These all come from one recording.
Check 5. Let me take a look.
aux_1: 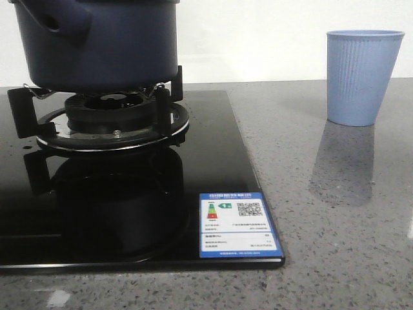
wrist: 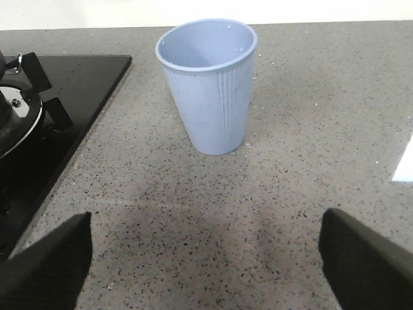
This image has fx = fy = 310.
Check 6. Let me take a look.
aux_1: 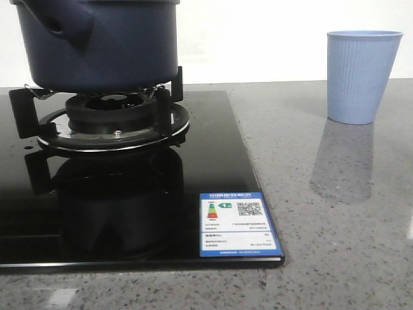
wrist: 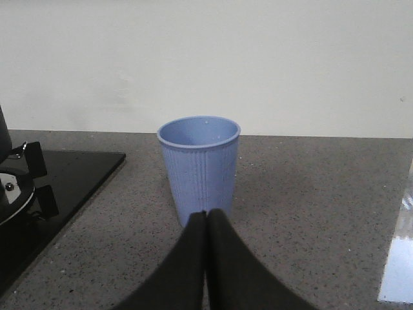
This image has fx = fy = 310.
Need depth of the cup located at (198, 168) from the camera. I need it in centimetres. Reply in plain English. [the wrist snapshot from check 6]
Close to 28.2 centimeters.
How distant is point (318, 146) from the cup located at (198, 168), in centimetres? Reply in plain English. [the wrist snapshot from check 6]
Close to 29.6 centimeters.
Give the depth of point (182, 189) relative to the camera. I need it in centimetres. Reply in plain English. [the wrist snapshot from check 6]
30.1 centimeters.
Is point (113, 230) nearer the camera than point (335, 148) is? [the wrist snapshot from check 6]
yes
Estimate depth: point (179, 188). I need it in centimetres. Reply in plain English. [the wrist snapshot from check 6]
30.3 centimeters, roughly.
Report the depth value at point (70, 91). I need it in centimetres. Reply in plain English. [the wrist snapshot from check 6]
Depth: 58.6 centimeters.
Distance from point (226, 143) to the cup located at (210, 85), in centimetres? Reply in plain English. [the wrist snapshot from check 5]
I get 7.4 centimeters.
